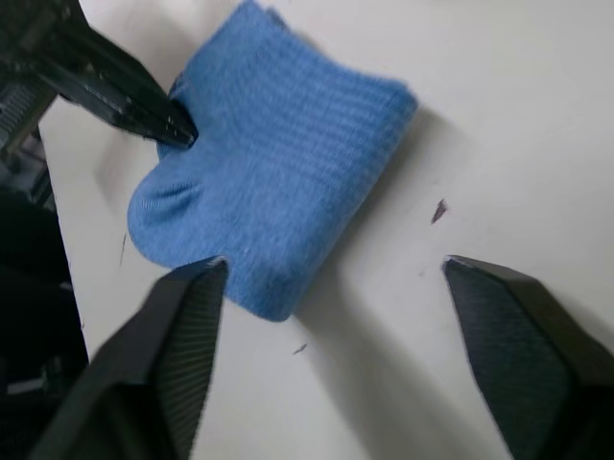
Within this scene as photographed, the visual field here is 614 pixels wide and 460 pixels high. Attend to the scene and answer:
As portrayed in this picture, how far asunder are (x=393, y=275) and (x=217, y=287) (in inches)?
2.07

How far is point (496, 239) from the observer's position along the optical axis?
0.329 ft

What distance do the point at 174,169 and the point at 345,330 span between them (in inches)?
4.08

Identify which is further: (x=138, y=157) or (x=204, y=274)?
(x=138, y=157)

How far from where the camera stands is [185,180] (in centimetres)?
15.8

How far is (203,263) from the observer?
9.3 cm

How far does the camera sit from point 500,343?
7.6cm

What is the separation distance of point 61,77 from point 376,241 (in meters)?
0.15

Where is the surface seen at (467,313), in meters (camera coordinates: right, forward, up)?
(0.039, 0.091, -0.021)

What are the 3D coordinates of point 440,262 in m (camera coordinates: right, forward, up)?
(0.038, 0.108, -0.010)

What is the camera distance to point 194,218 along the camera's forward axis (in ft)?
0.48

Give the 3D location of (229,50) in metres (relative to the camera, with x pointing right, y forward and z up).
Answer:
(-0.033, 0.159, 0.075)

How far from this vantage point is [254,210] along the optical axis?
129 mm

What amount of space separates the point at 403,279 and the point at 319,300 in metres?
0.03

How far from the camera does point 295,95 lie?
0.442 ft

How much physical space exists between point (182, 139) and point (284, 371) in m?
0.11

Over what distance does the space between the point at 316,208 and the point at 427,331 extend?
0.157 ft

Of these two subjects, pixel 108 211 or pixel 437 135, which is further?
pixel 108 211

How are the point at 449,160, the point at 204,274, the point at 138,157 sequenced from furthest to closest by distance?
the point at 138,157 > the point at 449,160 > the point at 204,274

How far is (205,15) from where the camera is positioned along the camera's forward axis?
21.1cm

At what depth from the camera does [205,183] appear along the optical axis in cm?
15.2

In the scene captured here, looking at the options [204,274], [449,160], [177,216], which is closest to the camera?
[204,274]

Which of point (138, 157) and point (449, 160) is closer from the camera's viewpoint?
point (449, 160)
